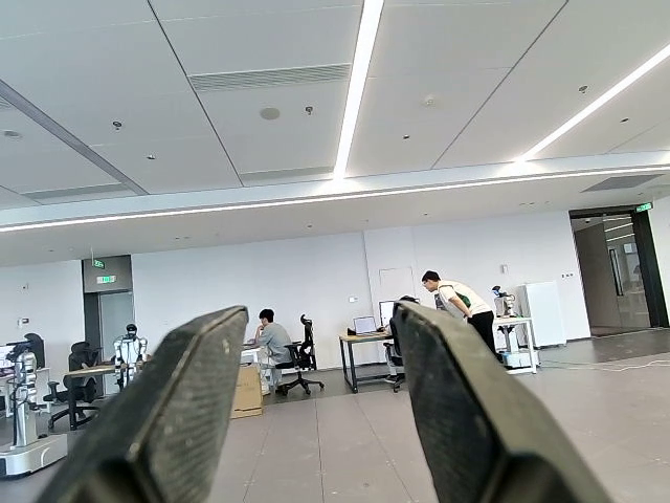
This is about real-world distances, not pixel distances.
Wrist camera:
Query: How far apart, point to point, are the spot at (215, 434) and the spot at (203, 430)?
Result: 0.6 cm
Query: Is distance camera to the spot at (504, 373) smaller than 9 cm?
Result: Yes
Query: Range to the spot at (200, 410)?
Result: 6.8 cm
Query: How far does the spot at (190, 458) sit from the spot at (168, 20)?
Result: 209.3 cm
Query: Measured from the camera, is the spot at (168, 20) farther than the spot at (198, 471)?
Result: Yes
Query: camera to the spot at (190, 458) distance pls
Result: 6.4 cm
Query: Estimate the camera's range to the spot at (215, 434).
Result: 7.4 cm
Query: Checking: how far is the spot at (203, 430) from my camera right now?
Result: 6.9 cm
